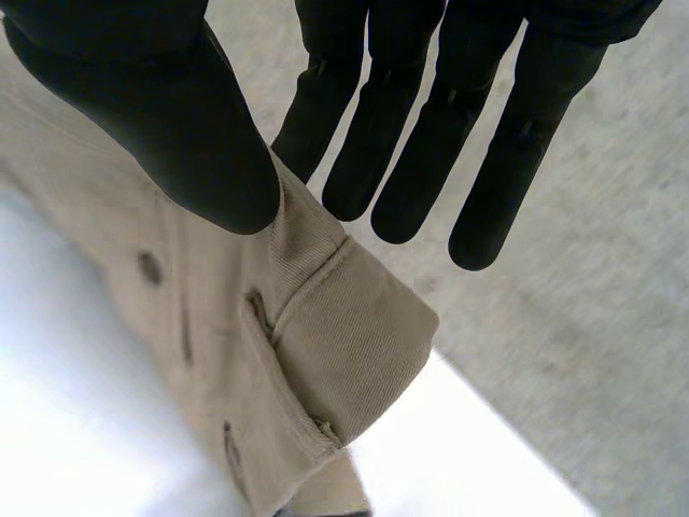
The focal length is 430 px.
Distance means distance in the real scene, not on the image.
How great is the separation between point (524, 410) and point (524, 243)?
24.0 cm

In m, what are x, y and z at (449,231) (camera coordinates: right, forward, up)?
(0.157, 0.612, 0.034)

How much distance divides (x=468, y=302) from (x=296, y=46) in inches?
20.08

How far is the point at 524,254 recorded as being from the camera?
57.6 cm

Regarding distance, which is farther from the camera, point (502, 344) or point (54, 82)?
point (502, 344)

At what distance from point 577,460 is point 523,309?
0.734 feet

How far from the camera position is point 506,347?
1.975 feet

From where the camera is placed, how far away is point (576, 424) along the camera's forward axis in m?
0.579

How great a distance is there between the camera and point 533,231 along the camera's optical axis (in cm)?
56.7

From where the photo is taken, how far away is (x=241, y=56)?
2.606ft

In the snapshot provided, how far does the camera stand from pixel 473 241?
0.123 meters

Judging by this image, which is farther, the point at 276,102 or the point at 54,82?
the point at 276,102

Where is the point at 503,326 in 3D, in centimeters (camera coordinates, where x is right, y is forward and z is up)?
(23.1, 60.0, -10.2)

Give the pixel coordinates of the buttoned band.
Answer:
(312, 366)

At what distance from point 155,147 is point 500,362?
626 mm

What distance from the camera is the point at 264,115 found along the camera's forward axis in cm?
78.0

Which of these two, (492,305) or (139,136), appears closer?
(139,136)

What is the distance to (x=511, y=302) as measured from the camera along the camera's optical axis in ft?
1.939
